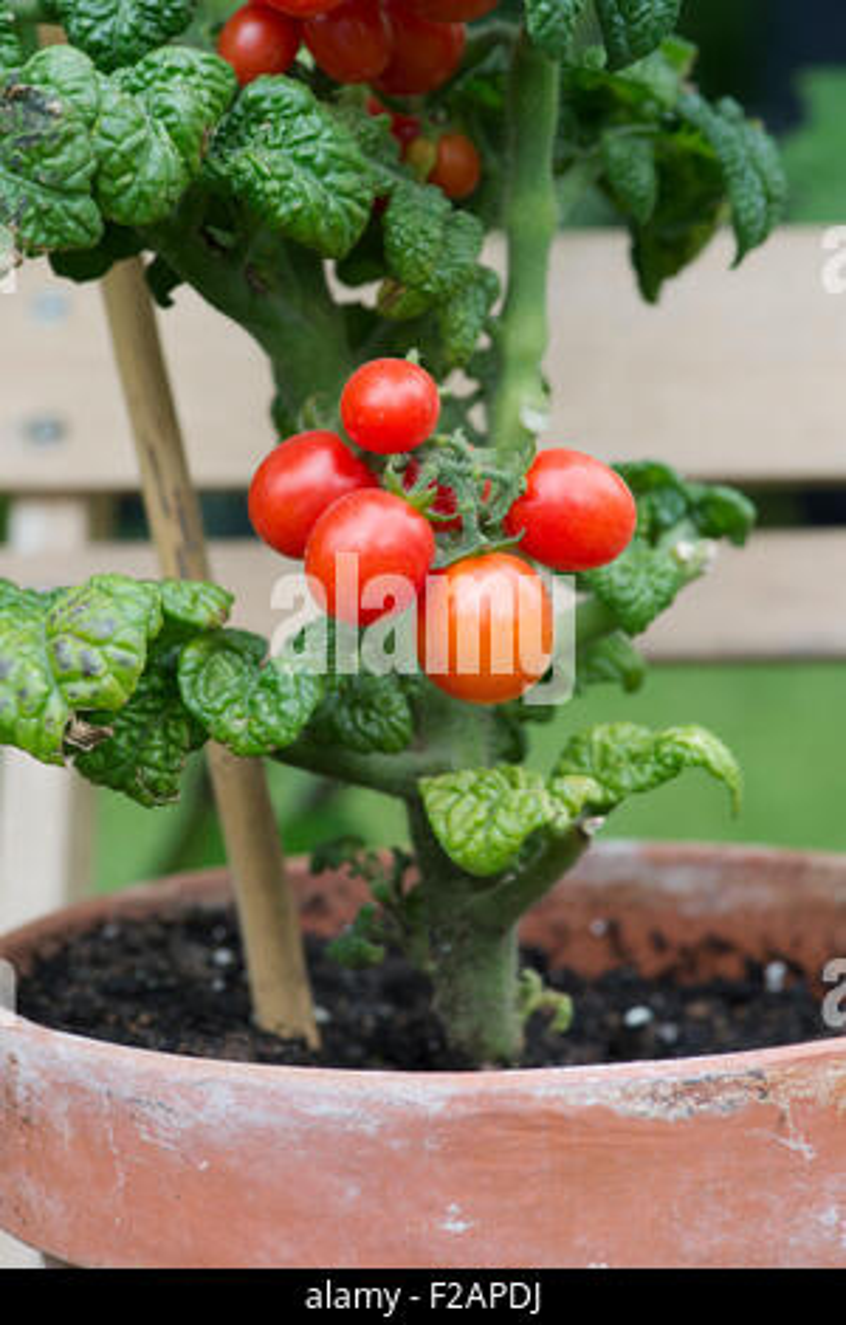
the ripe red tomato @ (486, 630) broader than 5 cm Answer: nope
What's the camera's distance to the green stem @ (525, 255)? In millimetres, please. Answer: The camera is 559 mm from the green stem @ (525, 255).
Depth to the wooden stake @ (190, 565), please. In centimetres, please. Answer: Approximately 59.4 cm.
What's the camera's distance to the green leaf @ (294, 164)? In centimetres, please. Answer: Roughly 49.5 cm from the viewpoint.
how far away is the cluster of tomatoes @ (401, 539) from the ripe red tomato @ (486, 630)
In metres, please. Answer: They're about 0.024 m apart.
